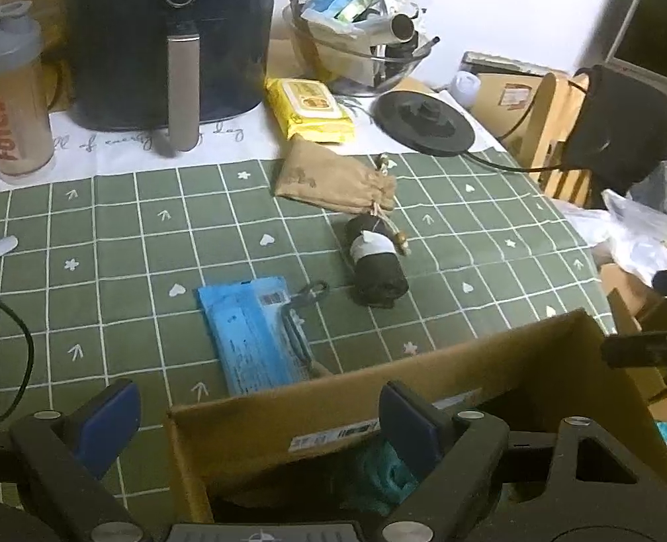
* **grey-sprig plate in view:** N
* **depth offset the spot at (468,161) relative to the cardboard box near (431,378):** 410 mm
